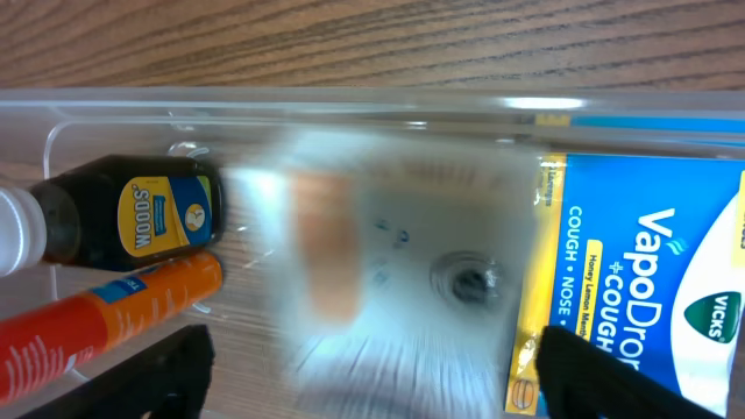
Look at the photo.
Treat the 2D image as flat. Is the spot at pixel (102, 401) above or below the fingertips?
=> Below
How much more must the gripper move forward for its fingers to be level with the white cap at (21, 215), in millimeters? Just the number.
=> 37
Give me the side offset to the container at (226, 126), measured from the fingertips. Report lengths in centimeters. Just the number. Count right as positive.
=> -8.2
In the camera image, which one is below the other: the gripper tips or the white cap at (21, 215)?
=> The gripper tips
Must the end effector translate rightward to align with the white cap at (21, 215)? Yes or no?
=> No
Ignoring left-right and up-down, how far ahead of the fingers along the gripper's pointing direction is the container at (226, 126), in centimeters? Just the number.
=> 14.3
